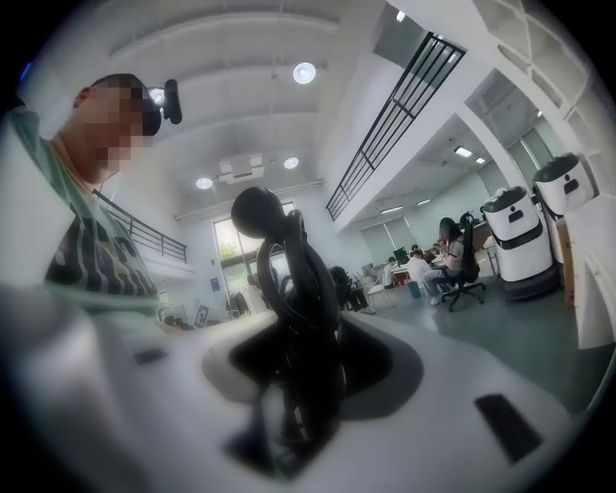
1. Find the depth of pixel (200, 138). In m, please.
3.44
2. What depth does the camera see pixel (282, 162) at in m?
5.60
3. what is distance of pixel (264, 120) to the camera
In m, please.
3.80
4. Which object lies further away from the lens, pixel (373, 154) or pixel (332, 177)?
pixel (332, 177)
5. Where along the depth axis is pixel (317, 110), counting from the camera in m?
3.96
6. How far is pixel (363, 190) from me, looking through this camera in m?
3.74
